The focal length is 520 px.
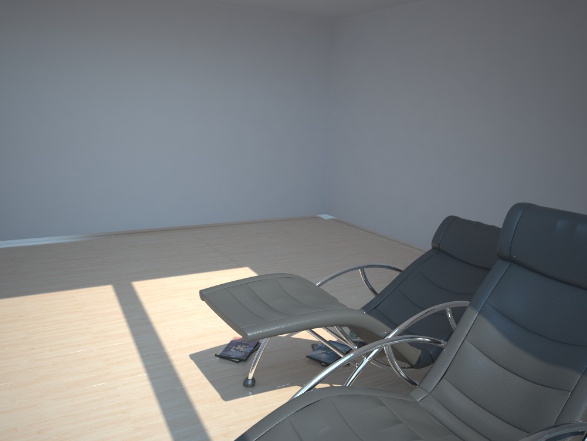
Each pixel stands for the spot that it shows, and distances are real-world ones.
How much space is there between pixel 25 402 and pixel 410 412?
6.98 ft

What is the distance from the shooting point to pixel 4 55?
223 inches

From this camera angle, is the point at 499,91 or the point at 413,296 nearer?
the point at 413,296

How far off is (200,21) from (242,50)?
663 millimetres

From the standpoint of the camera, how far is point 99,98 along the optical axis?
6228 millimetres

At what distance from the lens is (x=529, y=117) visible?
5011mm

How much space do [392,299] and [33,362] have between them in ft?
7.73

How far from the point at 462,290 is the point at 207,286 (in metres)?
2.50

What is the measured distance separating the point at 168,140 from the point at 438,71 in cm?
345

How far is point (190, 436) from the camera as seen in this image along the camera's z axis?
8.73 ft

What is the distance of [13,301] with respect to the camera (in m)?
4.34

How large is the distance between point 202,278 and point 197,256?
76cm

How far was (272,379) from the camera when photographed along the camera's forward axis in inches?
128

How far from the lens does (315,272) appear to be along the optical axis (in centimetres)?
540

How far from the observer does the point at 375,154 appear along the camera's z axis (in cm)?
707

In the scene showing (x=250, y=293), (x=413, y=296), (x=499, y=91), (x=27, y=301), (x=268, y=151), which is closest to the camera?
(x=250, y=293)

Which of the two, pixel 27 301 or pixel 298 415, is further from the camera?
pixel 27 301

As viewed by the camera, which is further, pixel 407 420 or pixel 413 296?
pixel 413 296

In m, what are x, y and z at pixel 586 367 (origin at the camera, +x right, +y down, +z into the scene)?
(1.11, 0.56, 1.97)

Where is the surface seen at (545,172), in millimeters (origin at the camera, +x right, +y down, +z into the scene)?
(2374, -454, 4915)

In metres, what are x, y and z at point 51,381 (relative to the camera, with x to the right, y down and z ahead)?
(-1.45, 0.97, 3.12)

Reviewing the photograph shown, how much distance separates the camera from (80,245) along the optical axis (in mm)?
6078

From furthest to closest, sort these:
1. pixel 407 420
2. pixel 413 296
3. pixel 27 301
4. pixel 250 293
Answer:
pixel 27 301 > pixel 413 296 > pixel 250 293 > pixel 407 420
